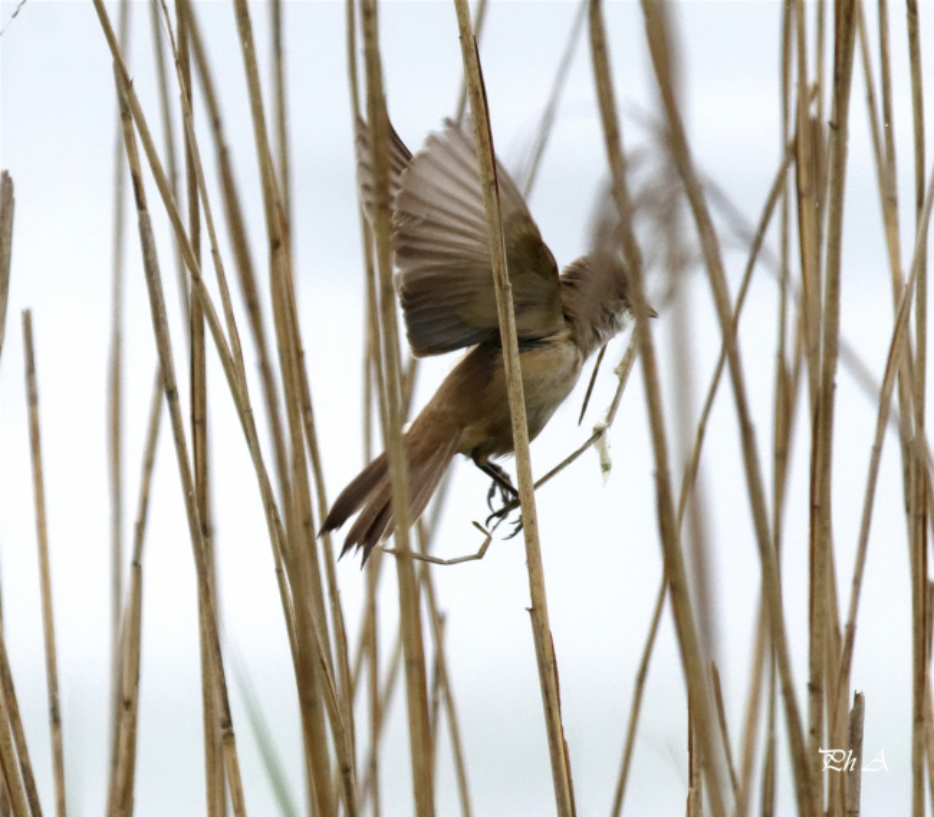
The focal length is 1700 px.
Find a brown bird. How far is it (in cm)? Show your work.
Location: (473, 319)
Opposite edges: (417, 517), (469, 138)
Size in pixels = √((469 − 417)² + (517 − 138)²) = 383 px
Physical size ≈ 14.0 cm
Distance from the camera = focal length × physical size / size in pixels = 1700 × 14.0 / 383 = 62.1 cm
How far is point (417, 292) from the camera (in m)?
0.61
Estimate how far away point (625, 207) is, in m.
0.39
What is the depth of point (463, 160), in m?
0.54
